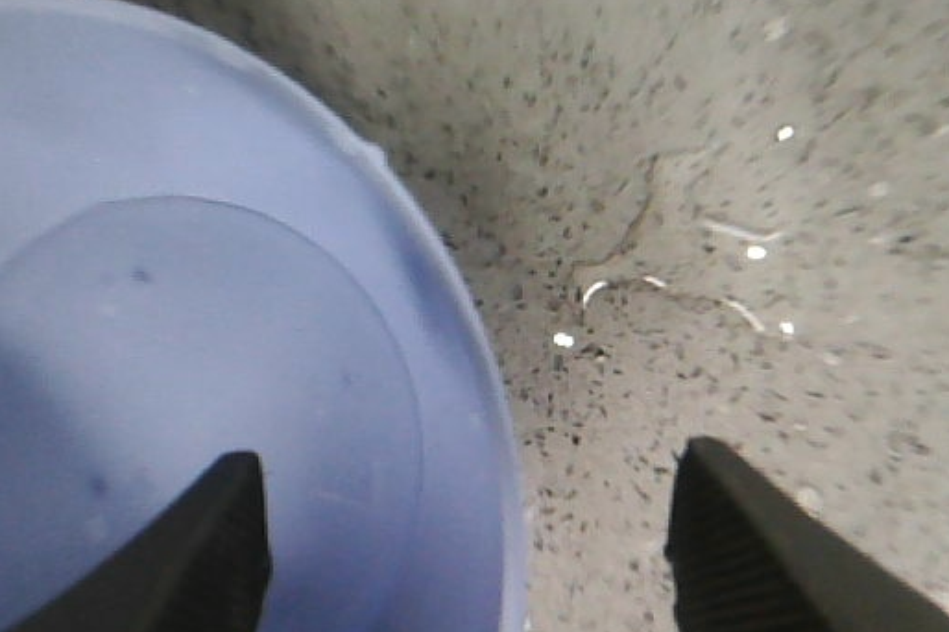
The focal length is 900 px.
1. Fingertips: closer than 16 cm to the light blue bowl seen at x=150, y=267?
Yes
